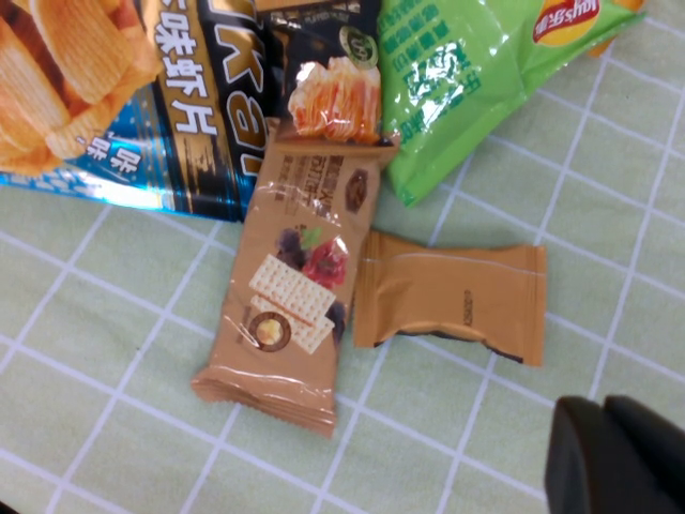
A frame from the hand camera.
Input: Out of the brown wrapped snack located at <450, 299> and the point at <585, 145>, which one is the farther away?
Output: the point at <585, 145>
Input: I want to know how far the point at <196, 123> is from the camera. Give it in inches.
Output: approx. 11.1 inches
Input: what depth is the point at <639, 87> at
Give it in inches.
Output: approx. 14.1 inches
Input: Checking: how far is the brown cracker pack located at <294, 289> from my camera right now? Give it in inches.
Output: approx. 10.7 inches
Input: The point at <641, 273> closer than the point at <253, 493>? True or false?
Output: false
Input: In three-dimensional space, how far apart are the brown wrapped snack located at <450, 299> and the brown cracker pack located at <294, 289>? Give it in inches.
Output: approx. 2.6 inches
